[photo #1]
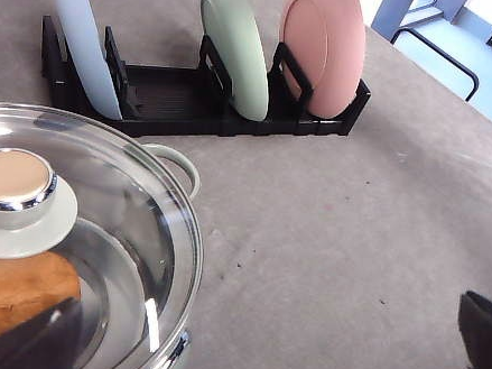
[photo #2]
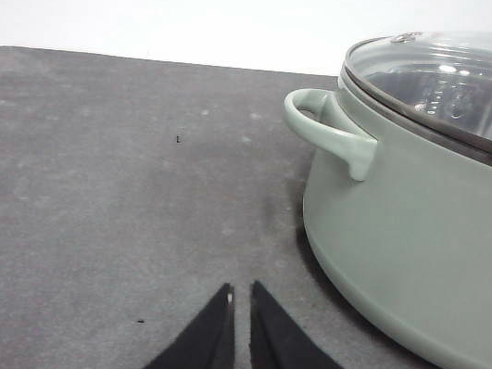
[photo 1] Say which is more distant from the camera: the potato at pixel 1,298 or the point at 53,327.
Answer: the potato at pixel 1,298
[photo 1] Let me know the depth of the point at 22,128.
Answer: 400 mm
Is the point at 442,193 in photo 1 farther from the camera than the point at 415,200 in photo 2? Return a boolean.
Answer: true
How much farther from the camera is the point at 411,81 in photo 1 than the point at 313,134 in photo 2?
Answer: 703 mm
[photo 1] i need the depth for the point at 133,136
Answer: 619 mm
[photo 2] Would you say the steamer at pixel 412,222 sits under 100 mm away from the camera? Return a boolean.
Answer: false
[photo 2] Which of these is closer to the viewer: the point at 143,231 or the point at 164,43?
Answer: the point at 143,231
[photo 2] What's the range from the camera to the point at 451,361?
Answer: 217 mm
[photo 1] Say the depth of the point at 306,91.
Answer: 672 mm
